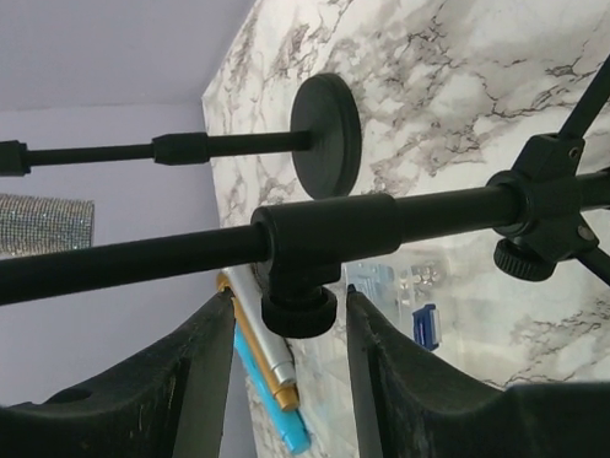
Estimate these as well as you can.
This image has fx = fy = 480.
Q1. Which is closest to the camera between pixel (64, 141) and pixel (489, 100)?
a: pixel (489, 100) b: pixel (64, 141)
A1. a: pixel (489, 100)

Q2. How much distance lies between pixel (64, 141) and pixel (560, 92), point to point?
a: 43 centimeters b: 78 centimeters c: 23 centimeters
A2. b: 78 centimeters

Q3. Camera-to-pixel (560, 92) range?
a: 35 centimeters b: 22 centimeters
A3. b: 22 centimeters

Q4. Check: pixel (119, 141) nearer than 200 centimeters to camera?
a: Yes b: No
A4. a: Yes

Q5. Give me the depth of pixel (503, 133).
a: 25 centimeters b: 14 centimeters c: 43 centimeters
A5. a: 25 centimeters

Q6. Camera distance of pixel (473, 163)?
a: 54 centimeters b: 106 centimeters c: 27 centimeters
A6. c: 27 centimeters

